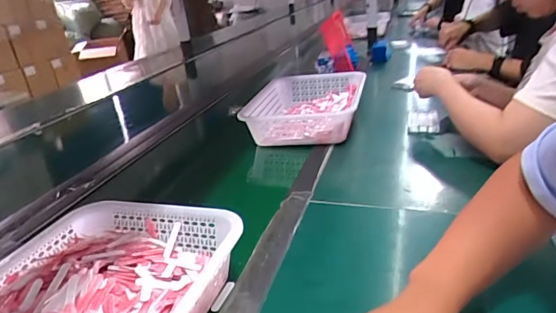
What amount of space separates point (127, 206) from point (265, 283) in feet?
0.75

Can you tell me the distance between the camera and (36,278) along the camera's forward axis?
0.48 meters

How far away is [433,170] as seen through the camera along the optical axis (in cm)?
79.5

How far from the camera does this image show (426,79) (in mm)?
959

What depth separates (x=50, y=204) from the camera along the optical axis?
783mm

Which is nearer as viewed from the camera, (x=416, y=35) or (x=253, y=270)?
(x=253, y=270)

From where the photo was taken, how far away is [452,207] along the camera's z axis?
0.67 meters

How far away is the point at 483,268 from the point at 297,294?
211 mm

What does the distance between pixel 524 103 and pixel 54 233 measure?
77.1 cm

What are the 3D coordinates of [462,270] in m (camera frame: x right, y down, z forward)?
(0.187, 0.116, 0.419)

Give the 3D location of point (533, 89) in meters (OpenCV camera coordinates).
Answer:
(0.438, -0.115, 0.707)

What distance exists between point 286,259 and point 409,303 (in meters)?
0.20

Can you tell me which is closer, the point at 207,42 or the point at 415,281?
the point at 415,281

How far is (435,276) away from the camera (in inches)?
16.51

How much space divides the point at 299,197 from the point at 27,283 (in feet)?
1.35

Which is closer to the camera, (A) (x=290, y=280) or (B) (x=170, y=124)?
(A) (x=290, y=280)

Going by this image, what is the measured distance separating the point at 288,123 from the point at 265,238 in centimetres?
36.0

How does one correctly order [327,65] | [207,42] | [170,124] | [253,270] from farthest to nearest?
[207,42] > [327,65] > [170,124] > [253,270]

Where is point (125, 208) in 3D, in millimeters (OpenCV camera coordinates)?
(-220, 75, 594)

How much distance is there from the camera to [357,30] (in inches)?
95.02

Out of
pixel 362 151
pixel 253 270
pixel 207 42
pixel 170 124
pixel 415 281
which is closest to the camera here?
pixel 415 281

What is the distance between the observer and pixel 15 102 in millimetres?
1933

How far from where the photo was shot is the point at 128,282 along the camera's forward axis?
1.591 ft
